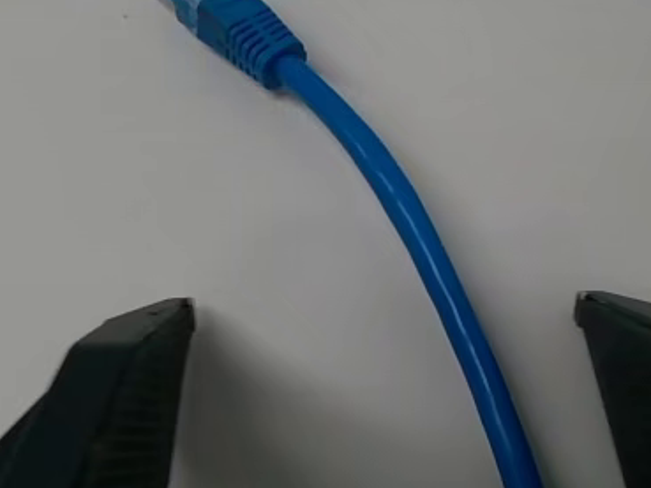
Q1. The surface at x=154, y=300 closer than 20 centimetres to the lens?
A1. yes

Q2. Say whether the surface at x=94, y=349 is located less than 3 centimetres from the camera that shot this.
A2. no

Q3. Estimate depth: the surface at x=9, y=446. Report lengths in centimetres. Number only.
A3. 6.3

Q4. camera to the surface at x=300, y=369 longer than camera to the surface at x=191, y=53?
A4. no

Q5. does the camera sit more than 30 centimetres from the surface at x=376, y=175
A5. no

Q6. Camera-to-surface at x=530, y=259 range (centimetres)? Number only.
A6. 10.5

Q7. Measure the surface at x=154, y=300 to the surface at x=191, y=53, straight line. Report lengths in centimetres. Number only.
A7. 5.2

